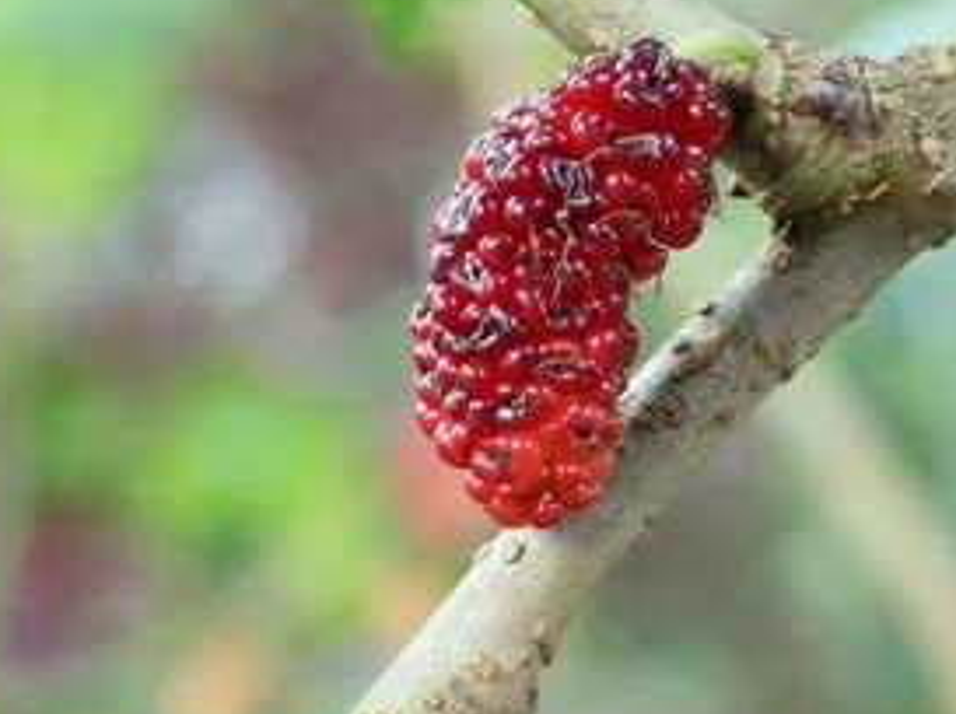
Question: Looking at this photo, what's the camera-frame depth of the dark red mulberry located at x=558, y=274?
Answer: The dark red mulberry located at x=558, y=274 appears at a camera distance of 20.7 cm.

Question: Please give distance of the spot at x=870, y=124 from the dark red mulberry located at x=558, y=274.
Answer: The Euclidean distance from the spot at x=870, y=124 to the dark red mulberry located at x=558, y=274 measures 2.0 cm.

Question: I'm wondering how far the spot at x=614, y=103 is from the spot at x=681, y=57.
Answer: A string stretched from the spot at x=681, y=57 to the spot at x=614, y=103 would measure 0.4 cm.

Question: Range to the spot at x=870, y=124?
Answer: The distance between the camera and the spot at x=870, y=124 comes out to 20.1 cm.

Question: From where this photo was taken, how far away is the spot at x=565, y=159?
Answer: The depth of the spot at x=565, y=159 is 20.5 cm.

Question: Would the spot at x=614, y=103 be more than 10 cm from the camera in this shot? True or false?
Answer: True.

